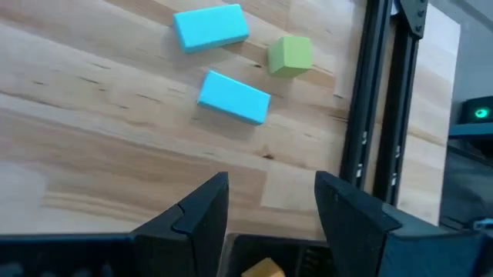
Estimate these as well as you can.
[request] you need to point at the light green cube located at (x=290, y=52) - up or down in your camera picture?
[reply] up
[request] How far should the hand move laterally to line up with the light green cube located at (x=290, y=52) in mm?
[reply] right: 24 millimetres
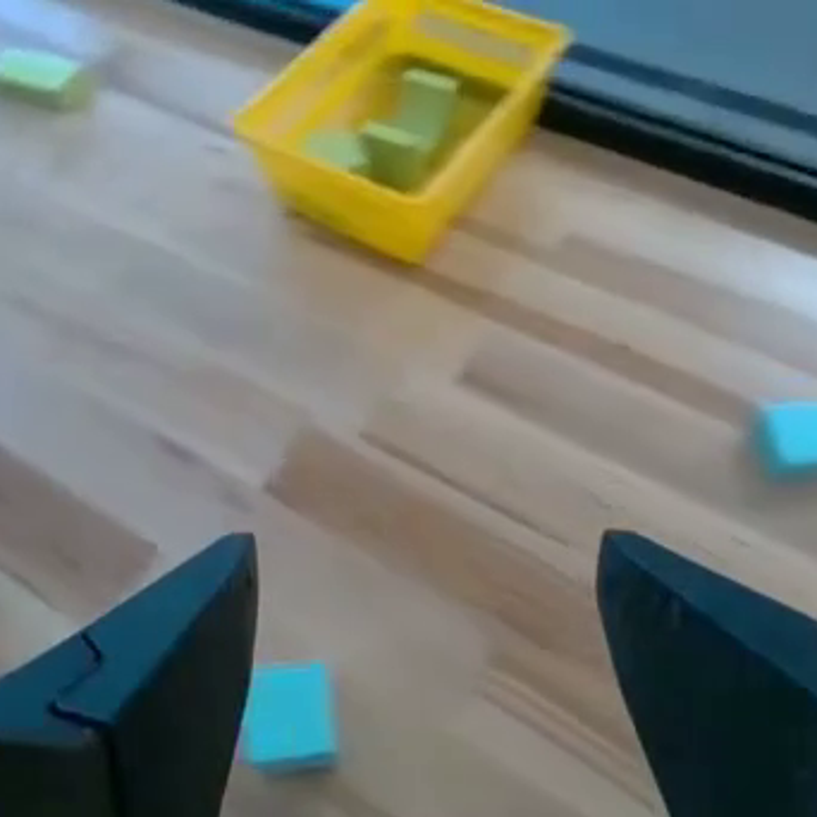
[request] you need to point at the yellow bin located at (x=469, y=37) - up or down in your camera picture?
[reply] up
[request] How far should the hand move laterally to line up with the cube located at (x=287, y=715) in mm?
[reply] left: 38 millimetres
